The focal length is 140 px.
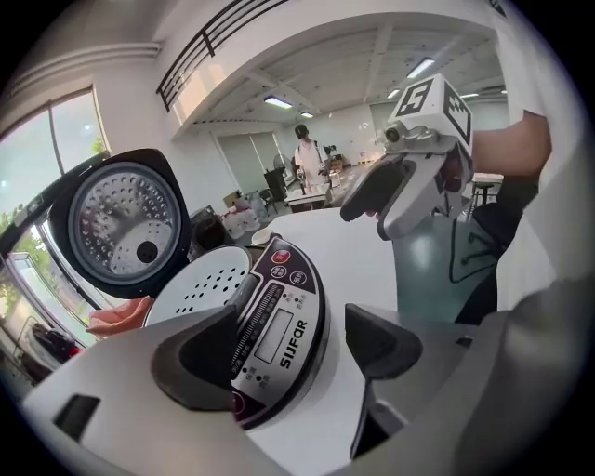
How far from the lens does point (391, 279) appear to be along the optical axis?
295 millimetres

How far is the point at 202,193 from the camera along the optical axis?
2708 mm

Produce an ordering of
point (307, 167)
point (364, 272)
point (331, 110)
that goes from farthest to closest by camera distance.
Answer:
point (331, 110), point (307, 167), point (364, 272)

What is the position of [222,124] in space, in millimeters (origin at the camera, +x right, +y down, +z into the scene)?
(-1918, -3108, 2936)

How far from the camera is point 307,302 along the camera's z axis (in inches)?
4.37

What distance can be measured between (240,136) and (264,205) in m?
2.428

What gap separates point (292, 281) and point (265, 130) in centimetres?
632.3

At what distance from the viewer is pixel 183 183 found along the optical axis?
2.309 meters

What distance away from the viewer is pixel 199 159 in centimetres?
257.6

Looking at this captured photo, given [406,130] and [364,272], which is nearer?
[406,130]

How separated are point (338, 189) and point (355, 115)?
345.7 centimetres

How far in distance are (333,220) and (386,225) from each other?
0.516 meters

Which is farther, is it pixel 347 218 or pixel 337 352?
pixel 337 352

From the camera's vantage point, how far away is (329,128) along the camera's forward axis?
477.8cm

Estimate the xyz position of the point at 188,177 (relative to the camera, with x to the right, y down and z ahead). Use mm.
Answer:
(-2193, -1287, 2389)

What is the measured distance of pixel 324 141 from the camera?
5.175 metres

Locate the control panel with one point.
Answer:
(279,322)

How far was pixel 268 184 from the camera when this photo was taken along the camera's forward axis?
14.598ft
